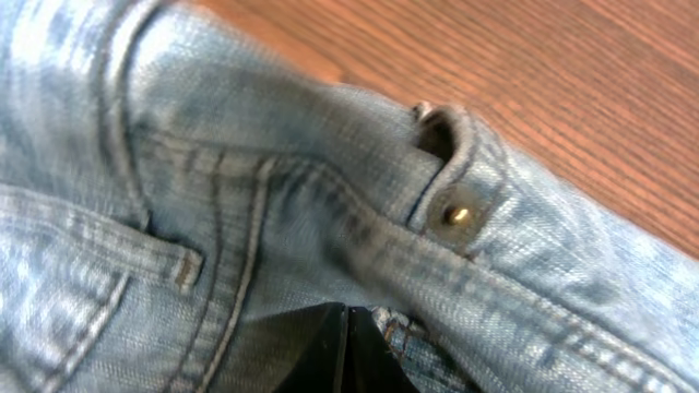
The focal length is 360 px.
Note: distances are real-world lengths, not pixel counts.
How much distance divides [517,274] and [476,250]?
0.018 meters

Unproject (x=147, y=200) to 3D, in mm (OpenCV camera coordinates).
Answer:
(-73, 1, 128)

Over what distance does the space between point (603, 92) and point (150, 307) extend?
0.200m

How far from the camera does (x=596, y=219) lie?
139mm

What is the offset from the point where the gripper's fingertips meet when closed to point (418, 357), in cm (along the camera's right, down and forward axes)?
(2.6, 2.5, 3.5)

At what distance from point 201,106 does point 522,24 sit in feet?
0.452

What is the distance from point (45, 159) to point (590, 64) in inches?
8.62

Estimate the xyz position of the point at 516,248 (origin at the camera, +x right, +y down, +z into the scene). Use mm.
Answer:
(61, 19, 131)

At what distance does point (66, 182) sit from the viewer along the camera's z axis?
0.125 m

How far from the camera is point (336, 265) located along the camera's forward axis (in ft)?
0.430

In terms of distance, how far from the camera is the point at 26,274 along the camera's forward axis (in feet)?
0.397

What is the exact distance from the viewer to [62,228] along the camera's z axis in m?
0.125

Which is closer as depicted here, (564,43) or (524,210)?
(524,210)

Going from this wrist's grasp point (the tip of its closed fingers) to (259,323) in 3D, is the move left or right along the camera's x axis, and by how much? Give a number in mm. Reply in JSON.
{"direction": "left", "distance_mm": 32}

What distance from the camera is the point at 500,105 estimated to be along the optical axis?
0.144 m

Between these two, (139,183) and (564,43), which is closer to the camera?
(139,183)

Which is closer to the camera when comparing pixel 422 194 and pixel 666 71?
pixel 422 194

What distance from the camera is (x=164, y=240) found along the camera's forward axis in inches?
5.03

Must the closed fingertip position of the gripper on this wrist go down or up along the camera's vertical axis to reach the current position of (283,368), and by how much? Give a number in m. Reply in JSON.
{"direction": "down", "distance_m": 0.028}

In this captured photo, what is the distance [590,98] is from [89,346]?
21.6cm

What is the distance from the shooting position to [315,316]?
130 millimetres

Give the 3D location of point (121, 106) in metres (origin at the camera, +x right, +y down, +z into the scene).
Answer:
(-0.083, -0.033, 0.127)

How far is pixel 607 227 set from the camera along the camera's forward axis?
13.9 centimetres

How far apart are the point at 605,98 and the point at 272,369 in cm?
17.4

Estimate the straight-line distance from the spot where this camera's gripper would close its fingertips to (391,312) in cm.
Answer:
4.1
